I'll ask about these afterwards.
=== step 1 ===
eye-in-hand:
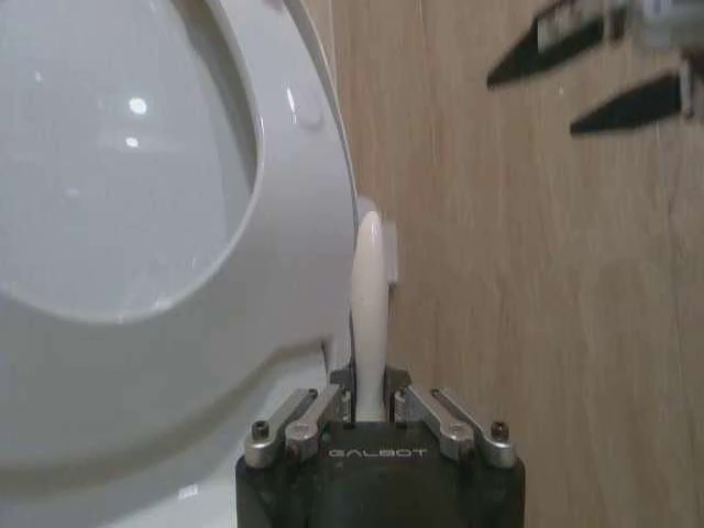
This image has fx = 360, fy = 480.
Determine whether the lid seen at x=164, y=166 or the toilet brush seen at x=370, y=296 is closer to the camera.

toilet brush

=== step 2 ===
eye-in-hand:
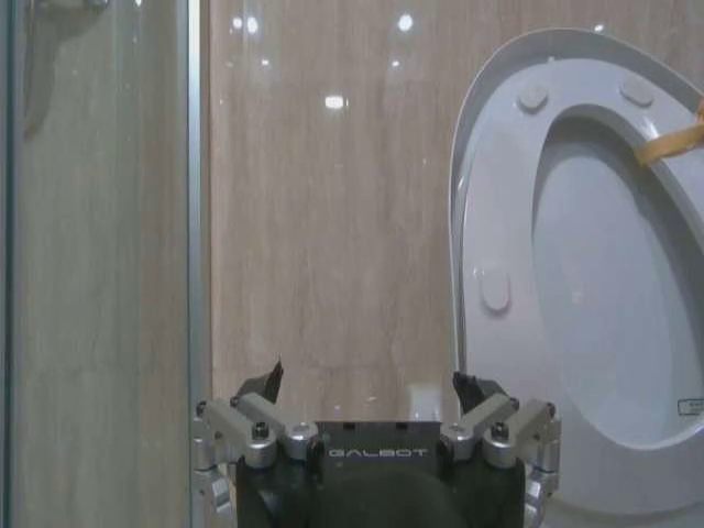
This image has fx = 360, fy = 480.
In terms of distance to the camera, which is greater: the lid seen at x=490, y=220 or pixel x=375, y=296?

pixel x=375, y=296

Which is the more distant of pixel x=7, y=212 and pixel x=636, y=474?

pixel x=636, y=474

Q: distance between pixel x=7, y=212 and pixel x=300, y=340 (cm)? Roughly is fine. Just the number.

41

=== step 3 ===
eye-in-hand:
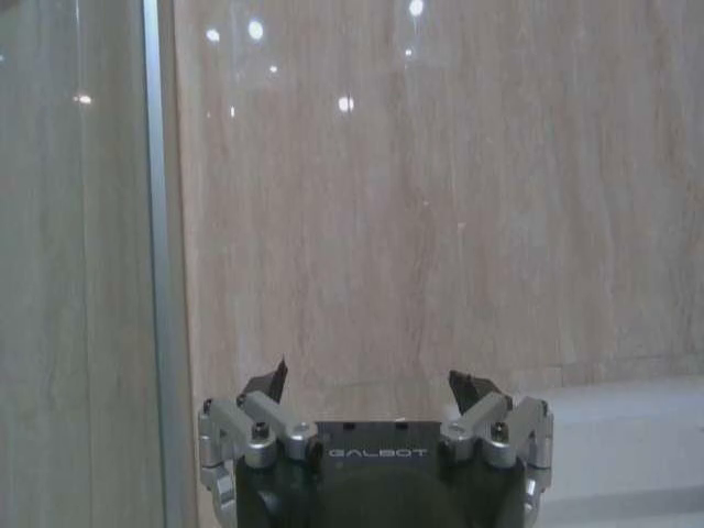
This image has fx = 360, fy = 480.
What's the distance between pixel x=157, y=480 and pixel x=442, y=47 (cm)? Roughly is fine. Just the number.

59

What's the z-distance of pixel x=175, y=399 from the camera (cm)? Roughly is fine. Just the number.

47

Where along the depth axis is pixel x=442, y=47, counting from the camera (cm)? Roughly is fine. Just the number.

51

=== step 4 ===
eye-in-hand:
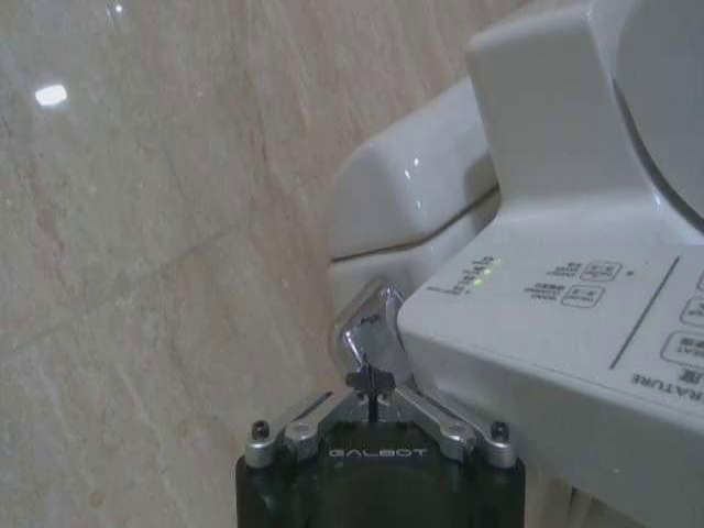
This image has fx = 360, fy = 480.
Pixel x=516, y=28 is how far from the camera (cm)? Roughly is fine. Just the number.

19

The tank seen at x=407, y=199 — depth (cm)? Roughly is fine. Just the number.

28

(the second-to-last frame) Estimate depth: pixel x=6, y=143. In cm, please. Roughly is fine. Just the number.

58

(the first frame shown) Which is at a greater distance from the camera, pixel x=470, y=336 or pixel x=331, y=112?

pixel x=470, y=336

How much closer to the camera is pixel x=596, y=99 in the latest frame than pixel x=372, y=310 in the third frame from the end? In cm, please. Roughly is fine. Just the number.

46

